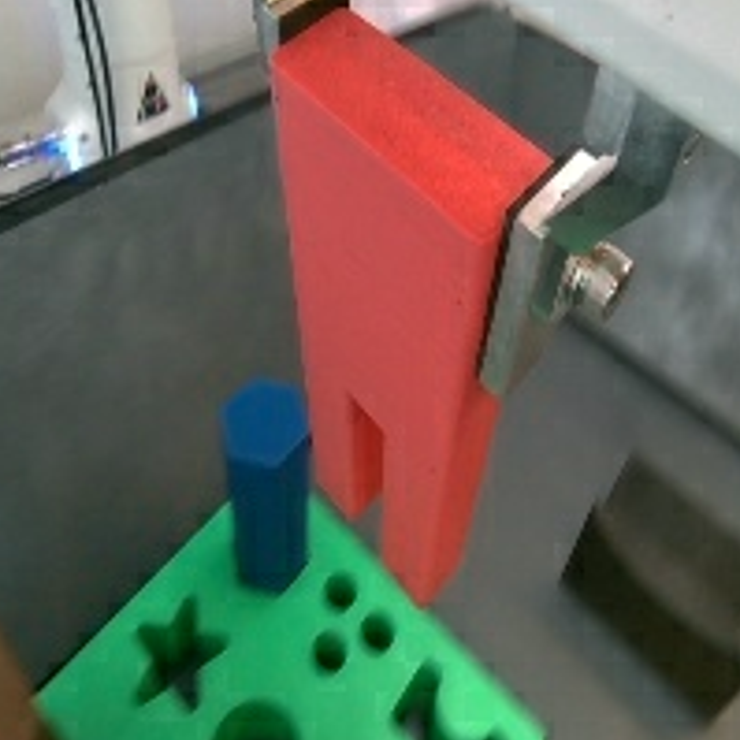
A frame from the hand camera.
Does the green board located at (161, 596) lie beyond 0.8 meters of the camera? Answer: no
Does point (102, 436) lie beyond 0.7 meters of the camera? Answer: no
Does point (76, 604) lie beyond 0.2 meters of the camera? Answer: yes
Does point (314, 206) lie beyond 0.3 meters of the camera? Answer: no
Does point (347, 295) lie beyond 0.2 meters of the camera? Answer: no
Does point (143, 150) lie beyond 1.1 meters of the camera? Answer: no
